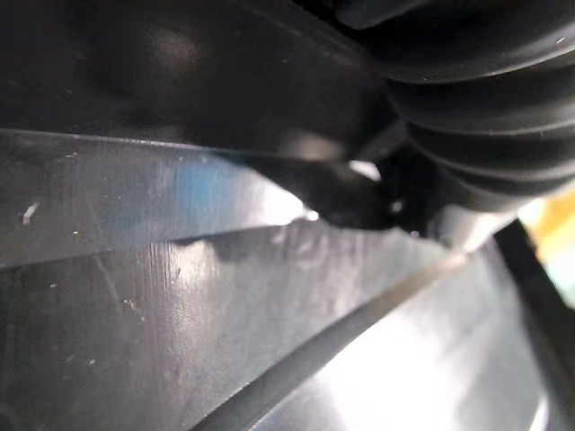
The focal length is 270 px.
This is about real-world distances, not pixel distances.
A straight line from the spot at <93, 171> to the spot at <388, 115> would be 9.3 centimeters long.
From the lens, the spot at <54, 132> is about 6.5 centimeters away.
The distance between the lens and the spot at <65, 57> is 10.0 centimeters.
